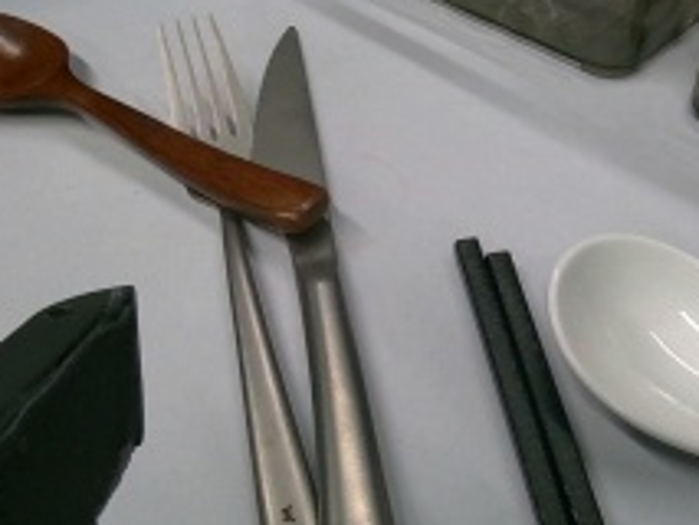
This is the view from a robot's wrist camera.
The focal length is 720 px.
What's the camera depth reading for the point at (14, 454)?
[A] 0.040 m
[B] 0.063 m
[C] 0.099 m
[B] 0.063 m
Tell me which of the knife near (296, 136) and the fork near (237, 303) is more distant from the lens.
[A] the fork
[B] the knife
[B] the knife
Looking at this photo, what's the depth of the white spoon near (641, 333)?
[A] 0.143 m
[B] 0.094 m
[A] 0.143 m
Tell me the distance from the viewpoint to the wooden spoon near (139, 129).
[A] 0.208 m
[B] 0.108 m
[A] 0.208 m
What's the z-distance of the point at (628, 369) from the camera?
[A] 0.138 m
[B] 0.210 m
[C] 0.491 m
[D] 0.321 m
[A] 0.138 m
What's the camera's distance to the point at (556, 231)?
[A] 0.179 m
[B] 0.737 m
[C] 1.497 m
[D] 0.363 m
[A] 0.179 m
